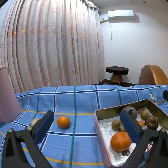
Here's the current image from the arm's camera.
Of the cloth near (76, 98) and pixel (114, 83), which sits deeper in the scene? pixel (114, 83)
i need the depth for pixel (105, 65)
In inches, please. approximately 95.8 inches
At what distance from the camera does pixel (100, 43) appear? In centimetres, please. approximately 203.2 centimetres
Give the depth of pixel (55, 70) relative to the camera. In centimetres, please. approximately 110.3 centimetres
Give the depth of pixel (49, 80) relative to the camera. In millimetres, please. approximately 1067 millimetres
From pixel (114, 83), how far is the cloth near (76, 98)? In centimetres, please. approximately 186.8 centimetres
